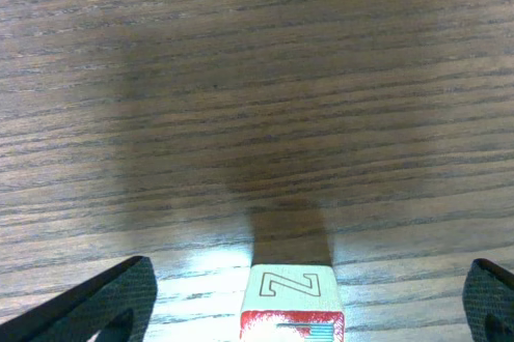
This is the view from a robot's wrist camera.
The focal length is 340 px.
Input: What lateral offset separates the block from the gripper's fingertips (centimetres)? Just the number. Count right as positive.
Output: -0.3
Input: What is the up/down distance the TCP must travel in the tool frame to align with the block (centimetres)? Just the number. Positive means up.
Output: -0.8
